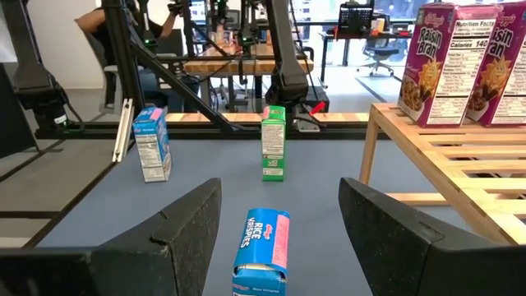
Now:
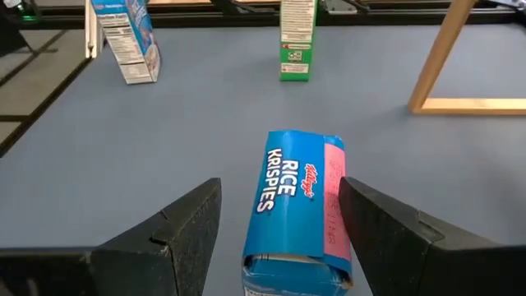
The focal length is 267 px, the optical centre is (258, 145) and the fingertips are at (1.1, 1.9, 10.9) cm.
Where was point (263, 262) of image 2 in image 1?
[243, 270]
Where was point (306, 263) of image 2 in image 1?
[265, 269]
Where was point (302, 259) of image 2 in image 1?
[263, 267]
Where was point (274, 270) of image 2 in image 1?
[248, 274]
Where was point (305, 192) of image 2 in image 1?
[265, 237]
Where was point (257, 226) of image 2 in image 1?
[241, 253]
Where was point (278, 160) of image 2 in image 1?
[252, 223]
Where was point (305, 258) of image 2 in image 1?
[264, 266]
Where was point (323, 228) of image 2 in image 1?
[273, 253]
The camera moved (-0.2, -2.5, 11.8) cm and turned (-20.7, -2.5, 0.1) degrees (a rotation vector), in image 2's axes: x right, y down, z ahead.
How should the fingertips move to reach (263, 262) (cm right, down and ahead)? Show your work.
In image 1: (243, 270)
Lens distortion: small
Corrected for the turn = (243, 270) rotated by (20.7, 2.5, -0.1) degrees = (256, 165)
Shift in y = 165 - 262 = -97 px
Pixels from centre = 165 - 145 = 20 px
Depth = (focal length × move down - pixels from centre × move ahead) / shift = (267 × (-2.5) - 20 × 11.8) / (-97) = (-667.5 - 236) / (-97) = -903.5 / (-97) = 9.3 cm
Right of the camera = (x - centre x) × depth / focal length = (263 - 258) × 9.3 / 267 = 0.2 cm
Down from the camera = (y - centre y) × depth / focal length = (262 - 145) × 9.3 / 267 = 4.1 cm
Offset = (right, down, depth) - fingertips = (0.2, 4.1, 9.3) - (1.1, 1.9, 10.9) = (-0.9, 2.2, -1.6) cm
Between the fingers? maybe
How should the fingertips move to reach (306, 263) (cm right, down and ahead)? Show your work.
In image 1: (265, 269)
Lens distortion: small
Corrected for the turn = (265, 269) rotated by (20.7, 2.5, -0.1) degrees = (276, 165)
Shift in y = 165 - 263 = -98 px
Pixels from centre = 165 - 145 = 20 px
Depth = (focal length × move down - pixels from centre × move ahead) / shift = (267 × (-2.5) - 20 × 11.8) / (-98) = (-667.5 - 236) / (-98) = -903.5 / (-98) = 9.2 cm
Right of the camera = (x - centre x) × depth / focal length = (306 - 258) × 9.2 / 267 = 1.7 cm
Down from the camera = (y - centre y) × depth / focal length = (263 - 145) × 9.2 / 267 = 4.1 cm
Offset = (right, down, depth) - fingertips = (1.7, 4.1, 9.2) - (1.1, 1.9, 10.9) = (0.6, 2.2, -1.7) cm
Between the fingers? maybe
